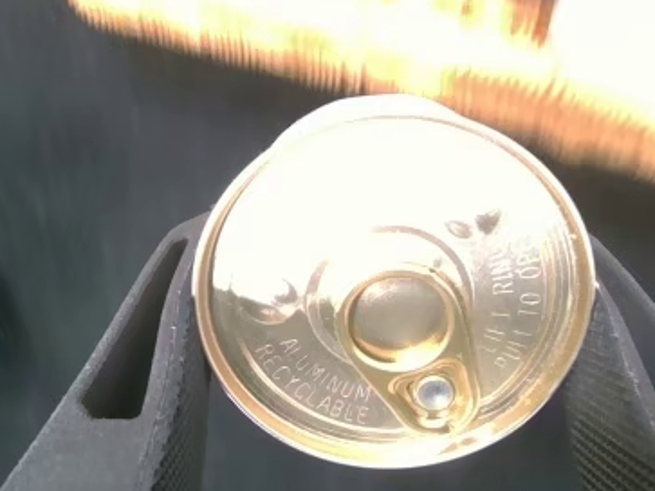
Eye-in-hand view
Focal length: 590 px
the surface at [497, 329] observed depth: 9.4 cm
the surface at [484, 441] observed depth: 9.6 cm
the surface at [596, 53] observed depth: 18.4 cm
